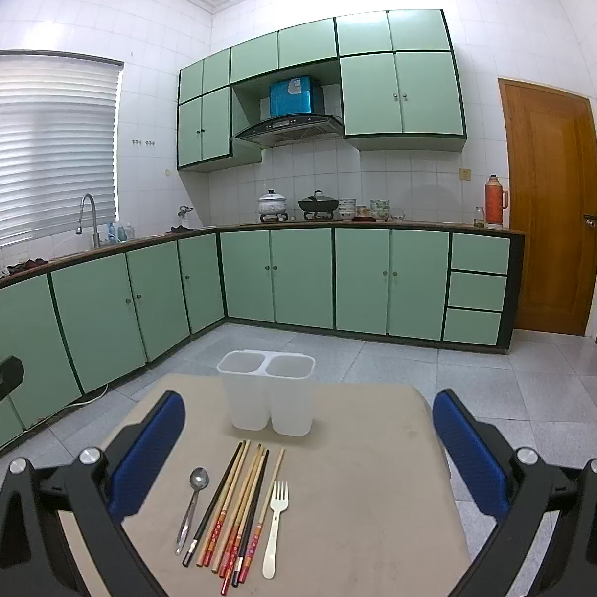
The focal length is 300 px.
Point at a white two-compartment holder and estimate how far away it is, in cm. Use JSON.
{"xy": [265, 385], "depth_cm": 44.3}
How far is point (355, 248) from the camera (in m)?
1.83
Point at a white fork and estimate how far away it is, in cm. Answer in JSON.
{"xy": [279, 502], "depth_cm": 34.1}
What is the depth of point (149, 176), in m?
2.04
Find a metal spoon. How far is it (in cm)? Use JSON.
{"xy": [200, 478], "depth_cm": 37.1}
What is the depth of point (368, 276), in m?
1.86
